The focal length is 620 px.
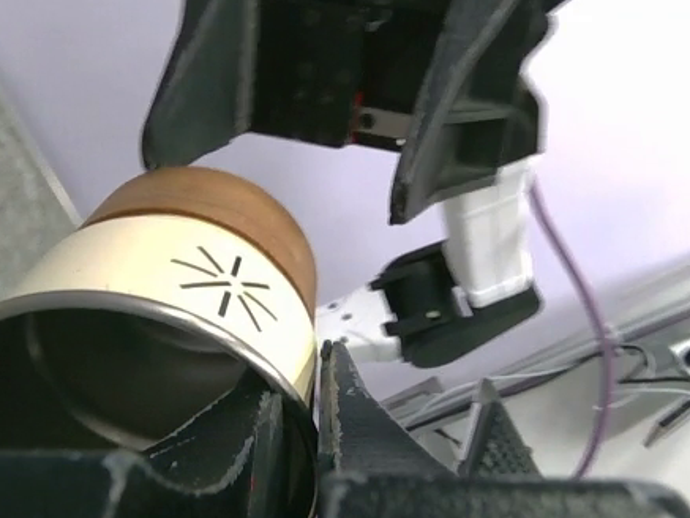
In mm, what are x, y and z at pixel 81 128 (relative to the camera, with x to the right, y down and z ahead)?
(-351, -173, 821)

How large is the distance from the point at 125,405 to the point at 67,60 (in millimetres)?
766

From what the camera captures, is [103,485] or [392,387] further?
[392,387]

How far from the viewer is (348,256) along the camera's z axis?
842 millimetres

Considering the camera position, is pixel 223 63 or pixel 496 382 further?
pixel 496 382

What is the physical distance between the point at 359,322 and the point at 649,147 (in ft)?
1.695

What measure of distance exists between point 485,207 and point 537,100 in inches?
3.65

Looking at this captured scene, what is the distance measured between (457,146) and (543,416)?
0.782m

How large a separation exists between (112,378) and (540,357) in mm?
770

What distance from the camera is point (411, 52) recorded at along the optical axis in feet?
0.759

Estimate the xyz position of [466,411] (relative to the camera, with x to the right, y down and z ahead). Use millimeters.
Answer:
(169, 212, 854)

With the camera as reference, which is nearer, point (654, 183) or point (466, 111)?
point (466, 111)

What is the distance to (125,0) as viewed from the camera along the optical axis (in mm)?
774

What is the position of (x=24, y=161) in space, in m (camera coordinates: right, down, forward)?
(-0.387, -0.117, 0.742)

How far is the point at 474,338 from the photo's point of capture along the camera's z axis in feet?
1.731

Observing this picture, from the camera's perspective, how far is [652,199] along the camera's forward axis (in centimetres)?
83.0

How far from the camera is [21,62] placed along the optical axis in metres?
0.805

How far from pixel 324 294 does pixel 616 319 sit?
40.0 cm

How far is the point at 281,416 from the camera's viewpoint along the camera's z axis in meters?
0.095

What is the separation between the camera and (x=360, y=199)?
82.0cm

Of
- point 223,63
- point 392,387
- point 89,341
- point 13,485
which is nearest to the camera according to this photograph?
point 13,485

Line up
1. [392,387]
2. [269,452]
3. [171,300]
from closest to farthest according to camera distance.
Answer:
[269,452], [171,300], [392,387]

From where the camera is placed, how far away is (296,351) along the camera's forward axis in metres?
0.119
